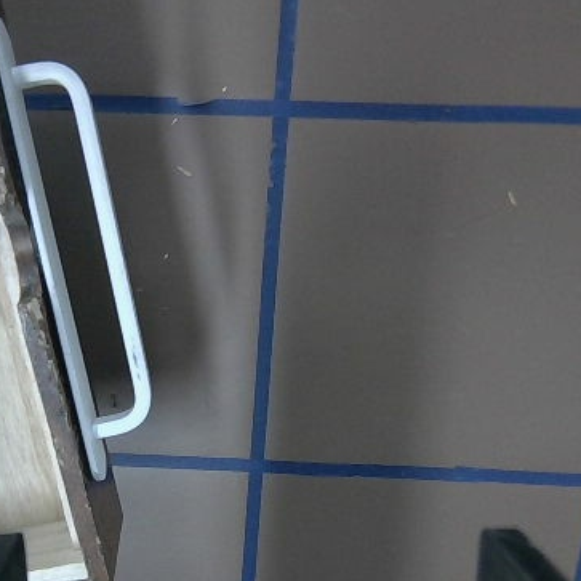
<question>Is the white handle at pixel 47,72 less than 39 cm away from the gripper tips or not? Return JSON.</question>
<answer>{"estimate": true}</answer>
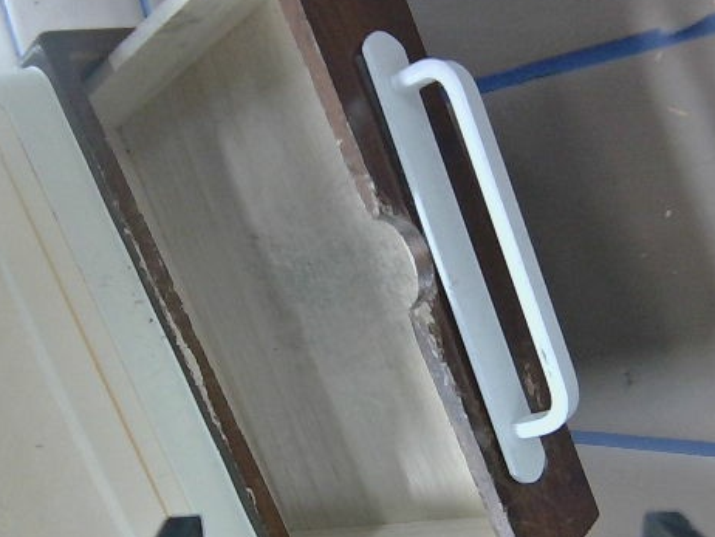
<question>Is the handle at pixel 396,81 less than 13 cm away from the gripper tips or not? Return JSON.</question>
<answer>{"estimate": false}</answer>
